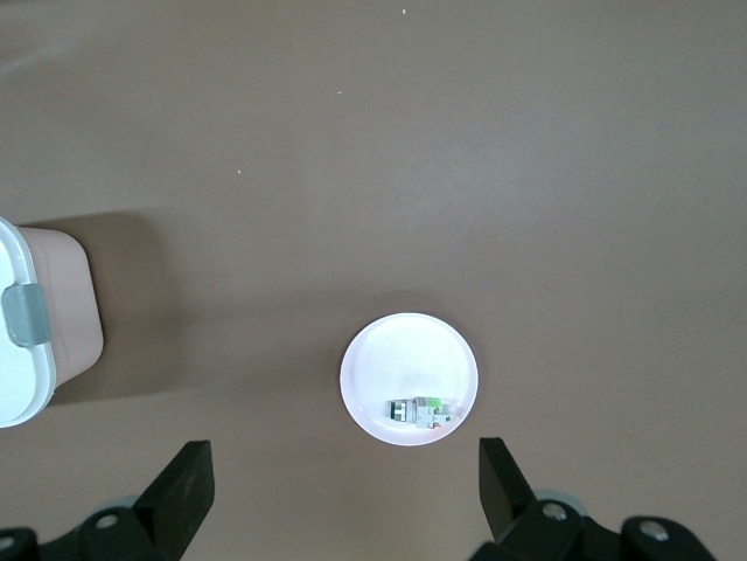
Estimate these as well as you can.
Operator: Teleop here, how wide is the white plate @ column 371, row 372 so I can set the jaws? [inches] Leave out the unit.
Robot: 7.3
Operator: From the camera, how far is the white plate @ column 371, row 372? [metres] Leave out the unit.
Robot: 0.615
